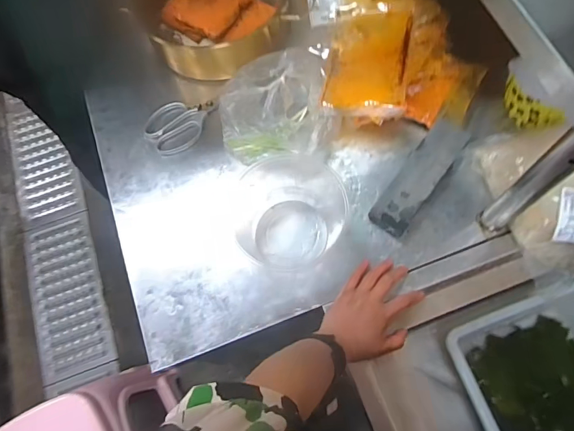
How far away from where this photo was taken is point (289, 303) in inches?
25.16

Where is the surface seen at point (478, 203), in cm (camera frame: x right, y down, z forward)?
(32.1, -2.0, 70.0)

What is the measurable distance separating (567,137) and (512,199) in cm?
13.9

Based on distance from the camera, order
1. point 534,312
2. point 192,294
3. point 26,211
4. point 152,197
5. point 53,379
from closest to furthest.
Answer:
1. point 192,294
2. point 152,197
3. point 534,312
4. point 53,379
5. point 26,211

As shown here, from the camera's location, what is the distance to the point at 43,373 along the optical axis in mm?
1510

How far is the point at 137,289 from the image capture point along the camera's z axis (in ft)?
2.227

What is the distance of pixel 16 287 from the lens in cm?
160.9

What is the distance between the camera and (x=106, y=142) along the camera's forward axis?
769 mm

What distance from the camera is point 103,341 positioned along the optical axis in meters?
1.513

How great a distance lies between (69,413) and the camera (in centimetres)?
93.3

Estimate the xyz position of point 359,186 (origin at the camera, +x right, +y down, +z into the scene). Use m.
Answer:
(0.122, -0.049, 0.704)

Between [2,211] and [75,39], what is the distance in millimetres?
1300

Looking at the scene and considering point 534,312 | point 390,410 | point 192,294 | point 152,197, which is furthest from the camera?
point 534,312

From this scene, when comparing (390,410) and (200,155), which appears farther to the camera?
(200,155)

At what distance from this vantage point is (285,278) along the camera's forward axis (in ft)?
2.160

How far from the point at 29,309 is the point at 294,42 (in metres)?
1.437

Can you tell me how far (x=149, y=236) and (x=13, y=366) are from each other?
1234 mm

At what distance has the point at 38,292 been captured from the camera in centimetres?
160.1

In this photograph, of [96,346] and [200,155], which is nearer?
[200,155]

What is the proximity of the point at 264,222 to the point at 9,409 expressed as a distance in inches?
55.04

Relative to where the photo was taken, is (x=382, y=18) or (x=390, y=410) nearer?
(x=390, y=410)

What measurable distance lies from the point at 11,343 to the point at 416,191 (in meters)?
1.589

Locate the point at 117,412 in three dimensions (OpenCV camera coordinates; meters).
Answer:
(-0.406, 0.469, 0.996)
